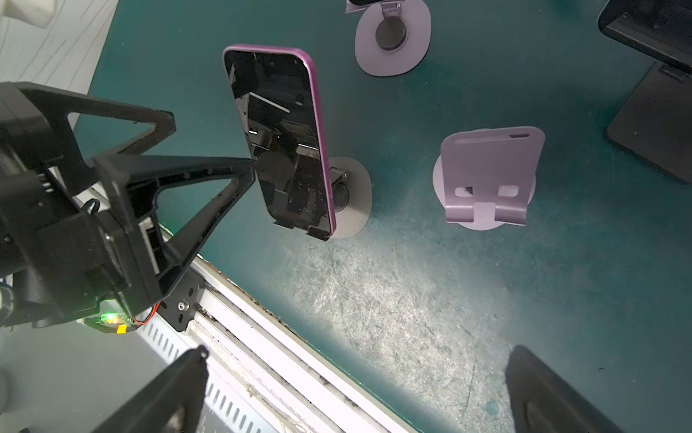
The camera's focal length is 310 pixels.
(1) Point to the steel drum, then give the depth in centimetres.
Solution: I can't tell, because I don't see any steel drum.
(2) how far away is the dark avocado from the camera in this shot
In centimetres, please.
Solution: I can't find the dark avocado in this picture.
